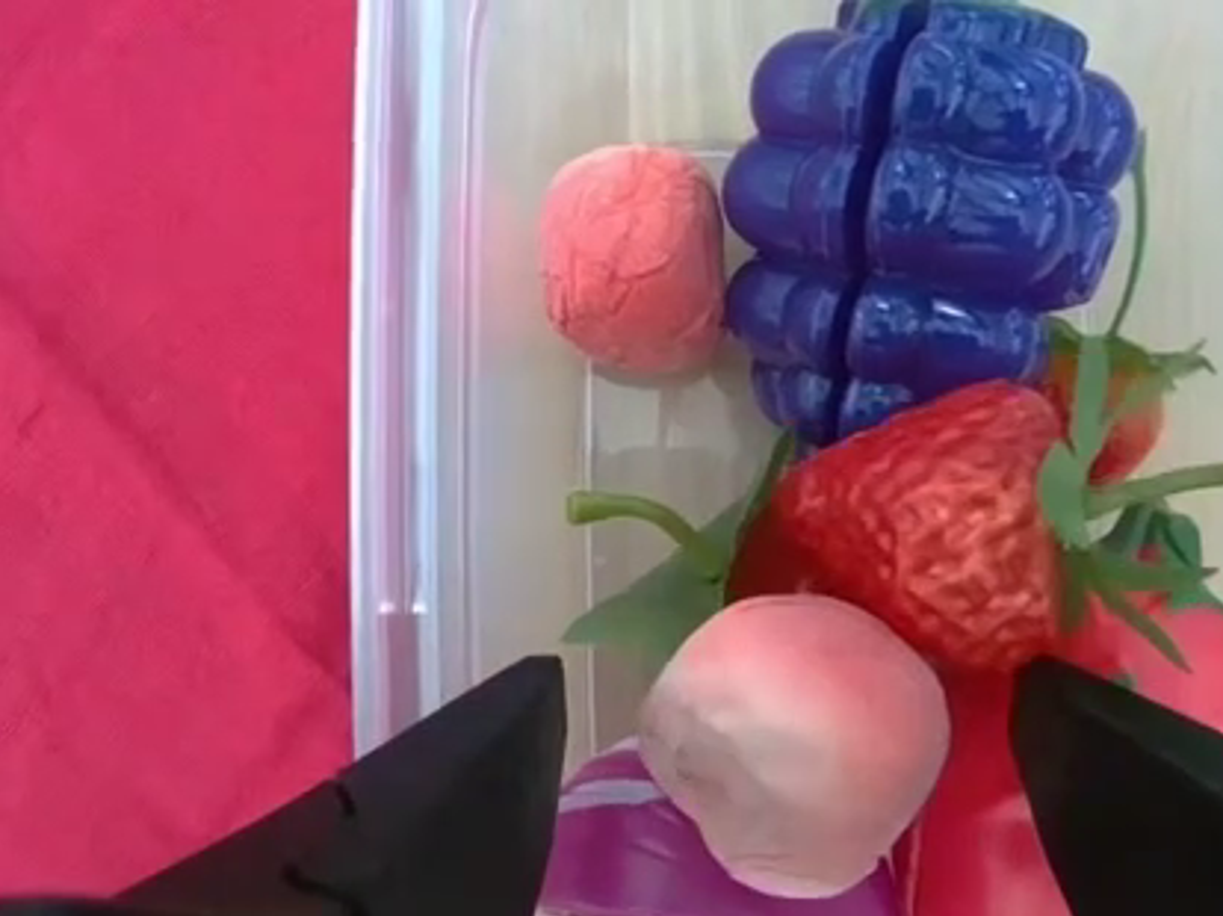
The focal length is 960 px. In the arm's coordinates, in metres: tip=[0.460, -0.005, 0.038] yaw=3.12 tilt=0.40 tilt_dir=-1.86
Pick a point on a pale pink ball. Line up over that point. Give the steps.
Pale pink ball: pixel (796, 749)
Where the gripper would land: (796, 707)
Error right in the image ≈ -0.004 m
Error up in the image ≈ -0.001 m
Image right, in the arm's axes = (cos(yaw), sin(yaw)) = (cos(3.12), sin(3.12)) = (-1.000, 0.022)
Image up, in the arm's axes = (-sin(yaw), cos(yaw)) = (-0.022, -1.000)
Move = error right · image right + error up · image up = -0.004 · (-1.000, 0.022) + (-0.001) · (-0.022, -1.000) = (0.004, 0.001) m
Target = tip + move = (0.460, -0.005) + (0.004, 0.001) = (0.464, -0.004) m
Distance to move = √(0.004² + 0.001²) = 0.004 m
Already lined up (within 0.02 m)? 0.004 < 0.02, so yes
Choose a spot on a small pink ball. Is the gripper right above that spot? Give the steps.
Small pink ball: pixel (636, 264)
Where the gripper would land: (796, 707)
Error right in the image ≈ -0.017 m
Error up in the image ≈ 0.055 m
Image right, in the arm's axes = (cos(yaw), sin(yaw)) = (cos(3.12), sin(3.12)) = (-1.000, 0.022)
Image up, in the arm's axes = (-sin(yaw), cos(yaw)) = (-0.022, -1.000)
Move = error right · image right + error up · image up = -0.017 · (-1.000, 0.022) + 0.055 · (-0.022, -1.000) = (0.016, -0.055) m
Target = tip + move = (0.460, -0.005) + (0.016, -0.055) = (0.476, -0.060) m
Distance to move = √(0.016² + (-0.055)²) = 0.057 m
Lined up (within 0.02 m)? 0.057 ≥ 0.02, so no
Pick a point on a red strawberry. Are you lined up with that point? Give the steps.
Red strawberry: pixel (940, 530)
Where the gripper would land: (796, 707)
Error right in the image ≈ 0.013 m
Error up in the image ≈ 0.019 m
Image right, in the arm's axes = (cos(yaw), sin(yaw)) = (cos(3.12), sin(3.12)) = (-1.000, 0.022)
Image up, in the arm's axes = (-sin(yaw), cos(yaw)) = (-0.022, -1.000)
Move = error right · image right + error up · image up = 0.013 · (-1.000, 0.022) + 0.019 · (-0.022, -1.000) = (-0.013, -0.019) m
Target = tip + move = (0.460, -0.005) + (-0.013, -0.019) = (0.447, -0.024) m
Distance to move = √((-0.013)² + (-0.019)²) = 0.023 m
Lined up (within 0.02 m)? 0.023 ≥ 0.02, so no
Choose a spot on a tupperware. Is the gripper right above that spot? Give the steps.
Tupperware: pixel (412, 444)
Where the gripper would land: (796, 707)
Error right in the image ≈ -0.050 m
Error up in the image ≈ 0.034 m
Image right, in the arm's axes = (cos(yaw), sin(yaw)) = (cos(3.12), sin(3.12)) = (-1.000, 0.022)
Image up, in the arm's axes = (-sin(yaw), cos(yaw)) = (-0.022, -1.000)
Move = error right · image right + error up · image up = -0.050 · (-1.000, 0.022) + 0.034 · (-0.022, -1.000) = (0.049, -0.035) m
Target = tip + move = (0.460, -0.005) + (0.049, -0.035) = (0.509, -0.040) m
Distance to move = √(0.049² + (-0.035)²) = 0.060 m
Lined up (within 0.02 m)? 0.060 ≥ 0.02, so no
